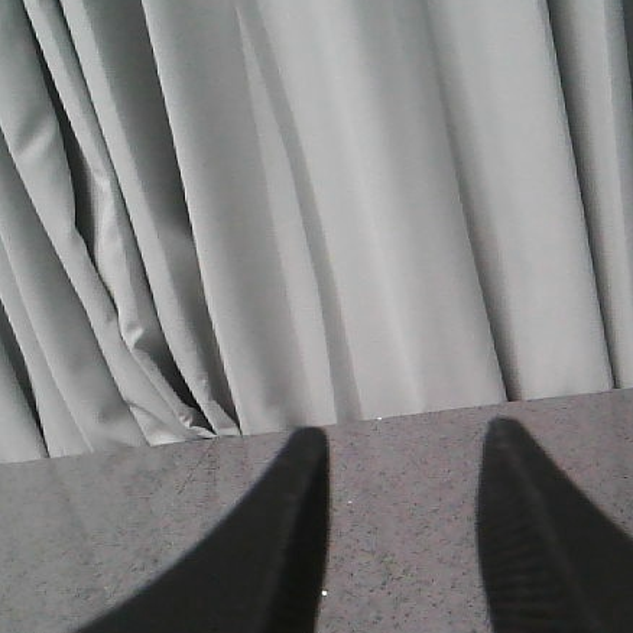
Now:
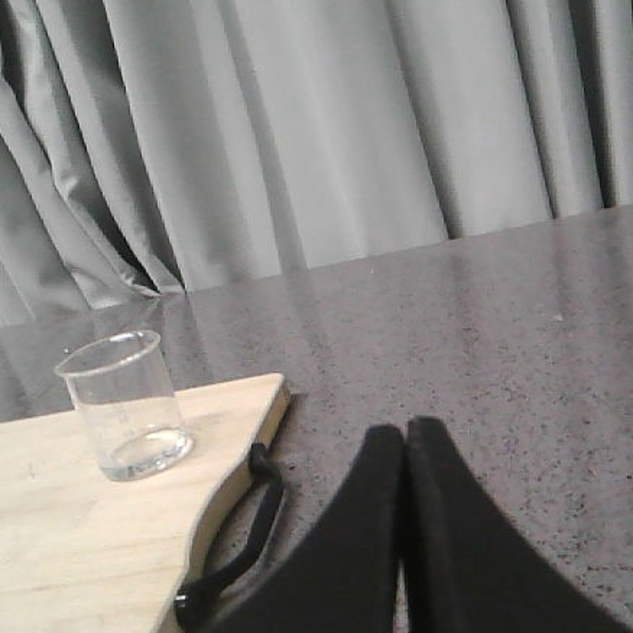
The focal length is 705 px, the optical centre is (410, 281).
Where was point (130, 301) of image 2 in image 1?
[187, 441]
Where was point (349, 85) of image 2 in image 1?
[415, 252]
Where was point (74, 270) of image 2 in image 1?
[133, 406]
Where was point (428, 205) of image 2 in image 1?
[487, 365]
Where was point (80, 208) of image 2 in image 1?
[144, 357]
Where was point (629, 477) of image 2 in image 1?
out of view
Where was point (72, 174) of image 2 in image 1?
[139, 325]
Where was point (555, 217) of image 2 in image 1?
[616, 386]
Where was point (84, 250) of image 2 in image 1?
[145, 392]
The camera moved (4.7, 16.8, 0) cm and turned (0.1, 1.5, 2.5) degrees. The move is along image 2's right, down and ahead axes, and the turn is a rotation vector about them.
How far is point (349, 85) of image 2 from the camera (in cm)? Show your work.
Same point in image 1: (415, 252)
Lens distortion: small
Without the rotation = (415, 252) rotated by (-0.1, -1.5, -2.5) degrees = (395, 253)
Disparity in y = 253 − 85 = 168 px
Pixels from centre = 253 − 281 = -28 px
Depth = (focal length × move down − pixels from centre × move ahead) ÷ disparity = (705 × 16.8 − (-28) × 0) ÷ 168 = (11844 − 0) ÷ 168 = 11844 ÷ 168 = 70.5 cm
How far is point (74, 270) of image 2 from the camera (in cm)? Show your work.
Same point in image 1: (133, 406)
Lens distortion: small
Without the rotation = (133, 406) rotated by (-0.1, -1.5, -2.5) degrees = (117, 421)
Disparity in y = 421 − 270 = 151 px
Pixels from centre = 421 − 281 = 140 px
Depth = (focal length × move down − pixels from centre × move ahead) ÷ disparity = (705 × 16.8 − 140 × 0) ÷ 151 = (11844 − 0) ÷ 151 = 11844 ÷ 151 = 78.4 cm
